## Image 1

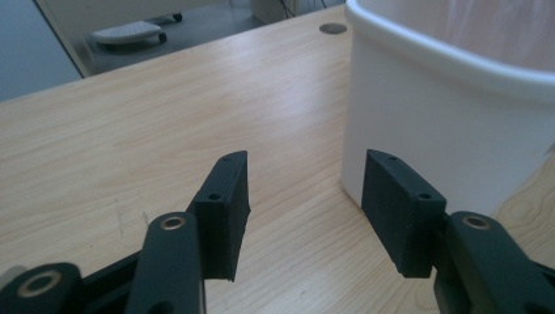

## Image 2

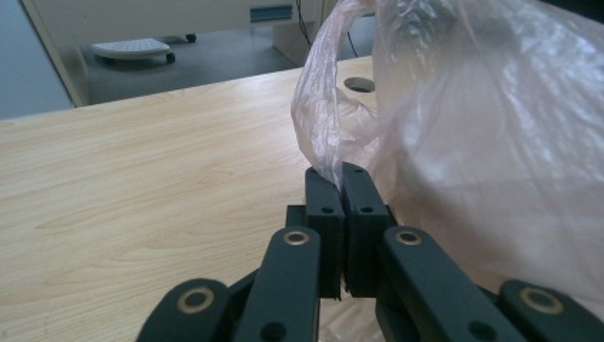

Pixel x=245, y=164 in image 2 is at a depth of 30.6 cm.
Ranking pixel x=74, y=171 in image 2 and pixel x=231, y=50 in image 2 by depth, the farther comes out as pixel x=231, y=50 in image 2.
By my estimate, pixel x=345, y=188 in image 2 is 9.3 cm from the camera.
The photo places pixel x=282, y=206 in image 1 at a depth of 24.9 cm.
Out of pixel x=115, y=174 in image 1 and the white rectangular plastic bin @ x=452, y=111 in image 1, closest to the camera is the white rectangular plastic bin @ x=452, y=111 in image 1.
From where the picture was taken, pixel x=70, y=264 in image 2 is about 21.5 cm away.
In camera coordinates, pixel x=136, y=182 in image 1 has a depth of 27.4 cm.
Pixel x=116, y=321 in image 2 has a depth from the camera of 18.9 cm.
